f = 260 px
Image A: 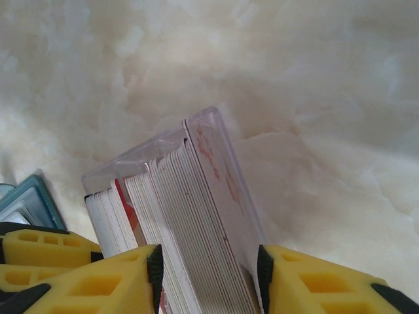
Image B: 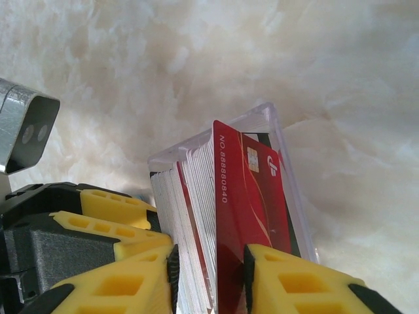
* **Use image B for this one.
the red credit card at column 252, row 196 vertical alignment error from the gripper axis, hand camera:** 1cm up
